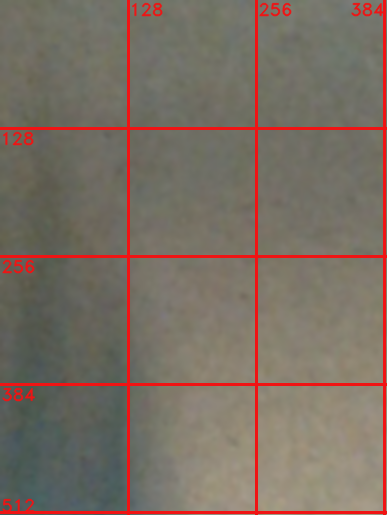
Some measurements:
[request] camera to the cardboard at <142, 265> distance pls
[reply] 6cm, roughly.
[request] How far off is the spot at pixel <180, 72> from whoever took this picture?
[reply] Somewhere near 6cm.
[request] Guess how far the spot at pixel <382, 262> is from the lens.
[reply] 6cm from the camera.
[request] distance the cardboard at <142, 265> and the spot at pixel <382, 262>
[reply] Somewhere around 2cm.
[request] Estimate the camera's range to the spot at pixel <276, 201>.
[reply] Around 6cm.
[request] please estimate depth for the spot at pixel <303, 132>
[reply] 6cm from the camera.
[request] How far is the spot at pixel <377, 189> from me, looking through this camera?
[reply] 6cm from the camera.
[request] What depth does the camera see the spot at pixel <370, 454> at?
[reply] Maybe 6cm.
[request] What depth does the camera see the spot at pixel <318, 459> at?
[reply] Around 6cm.
